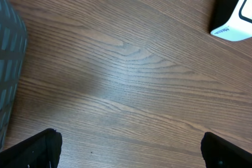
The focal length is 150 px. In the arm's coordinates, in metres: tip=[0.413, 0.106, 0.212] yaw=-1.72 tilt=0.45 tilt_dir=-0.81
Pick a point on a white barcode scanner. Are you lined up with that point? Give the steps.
White barcode scanner: at (243, 18)
Spot straight below the gripper: (98, 90)
Error right in the picture ≈ 0.284 m
Error up in the picture ≈ 0.145 m
Picture right, in the arm's axes = (cos(yaw), sin(yaw)) = (cos(-1.72), sin(-1.72)) = (-0.149, -0.989)
Picture up, in the arm's axes = (-sin(yaw), cos(yaw)) = (0.989, -0.149)
Move = error right × picture right + error up × picture up = 0.284 × (-0.149, -0.989) + 0.145 × (0.989, -0.149) = (0.101, -0.302) m
Target = tip + move = (0.413, 0.106) + (0.101, -0.302) = (0.514, -0.196) m
Distance to move = √(0.101² + (-0.302)²) = 0.318 m
Lined up (within 0.02 m)? 0.318 ≥ 0.02, so no
